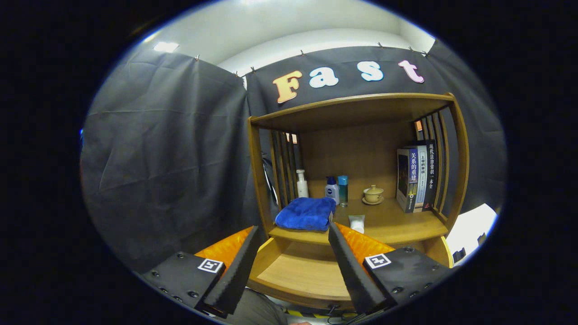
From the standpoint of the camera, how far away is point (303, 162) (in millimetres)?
738

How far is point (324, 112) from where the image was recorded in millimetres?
364

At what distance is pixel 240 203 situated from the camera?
106.2 cm

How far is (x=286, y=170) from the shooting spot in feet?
1.86

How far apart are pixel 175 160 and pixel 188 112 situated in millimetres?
346

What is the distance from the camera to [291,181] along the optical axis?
0.59m

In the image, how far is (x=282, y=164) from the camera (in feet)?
1.78

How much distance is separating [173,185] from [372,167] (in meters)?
0.98

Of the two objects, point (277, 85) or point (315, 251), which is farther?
point (277, 85)

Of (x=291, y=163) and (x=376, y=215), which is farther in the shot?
(x=291, y=163)

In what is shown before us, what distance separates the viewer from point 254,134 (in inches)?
16.34

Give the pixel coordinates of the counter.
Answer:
(397,223)

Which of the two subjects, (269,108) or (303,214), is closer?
(303,214)

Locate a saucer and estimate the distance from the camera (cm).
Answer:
[373,202], 52.7 cm

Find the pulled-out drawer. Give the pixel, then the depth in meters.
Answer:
[298, 275], 0.344 meters

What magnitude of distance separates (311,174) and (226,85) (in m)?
1.07

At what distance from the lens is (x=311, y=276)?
1.081 ft

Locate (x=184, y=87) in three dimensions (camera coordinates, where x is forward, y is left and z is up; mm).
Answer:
(595, 681, 581)

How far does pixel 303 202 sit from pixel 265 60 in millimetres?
1591

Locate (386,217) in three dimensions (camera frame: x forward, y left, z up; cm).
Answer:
(40.4, -31.8, -19.3)
